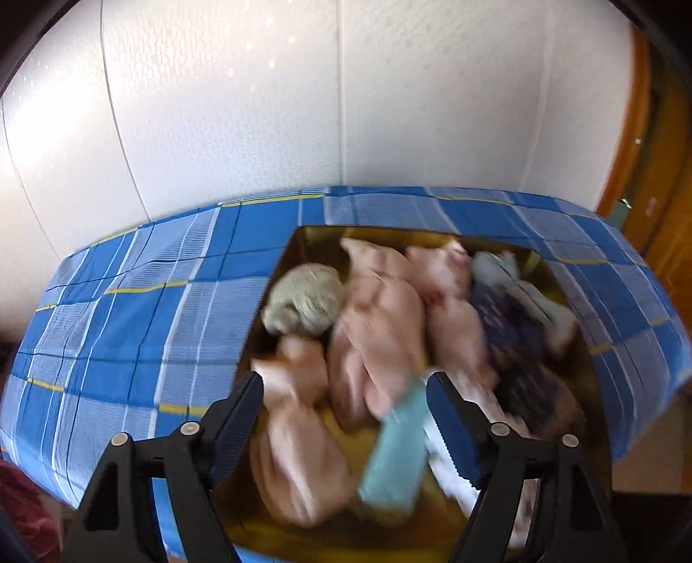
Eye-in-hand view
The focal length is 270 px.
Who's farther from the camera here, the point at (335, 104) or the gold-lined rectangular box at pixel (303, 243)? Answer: point at (335, 104)
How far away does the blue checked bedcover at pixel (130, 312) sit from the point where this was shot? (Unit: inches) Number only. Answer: 9.9
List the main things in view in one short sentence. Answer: A box of rolled-up cloths sits on a covered surface in front of a pale panel, with two dark gripper fingers at the bottom.
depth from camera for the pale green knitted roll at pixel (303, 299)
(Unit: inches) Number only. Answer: 7.4
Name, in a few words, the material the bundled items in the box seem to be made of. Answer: Soft fabric
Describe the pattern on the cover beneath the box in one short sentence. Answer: It has a blue and white check with thin yellow lines.
